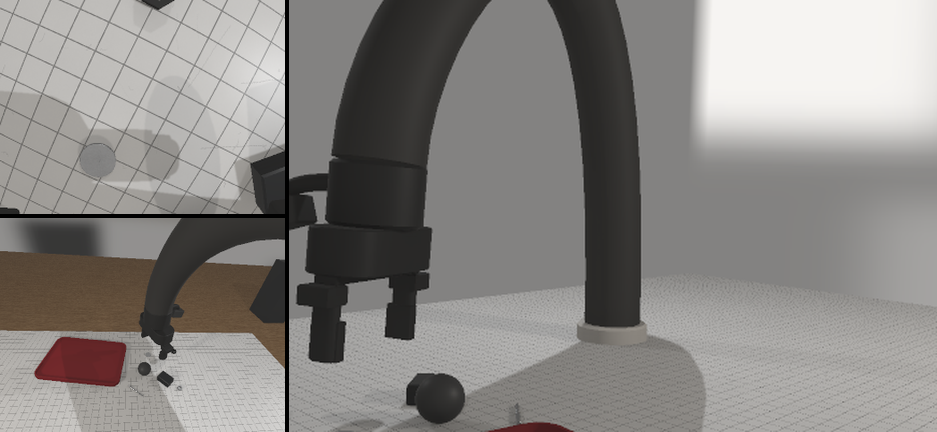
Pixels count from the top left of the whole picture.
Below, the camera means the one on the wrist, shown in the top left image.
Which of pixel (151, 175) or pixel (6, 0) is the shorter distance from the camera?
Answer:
pixel (6, 0)
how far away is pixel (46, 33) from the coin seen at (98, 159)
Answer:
about 7.2 centimetres
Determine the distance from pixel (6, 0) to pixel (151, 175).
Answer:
about 12.3 centimetres
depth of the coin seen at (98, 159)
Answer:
about 15.9 centimetres
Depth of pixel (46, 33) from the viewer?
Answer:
about 14.5 centimetres
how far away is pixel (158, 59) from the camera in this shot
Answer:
about 15.1 centimetres
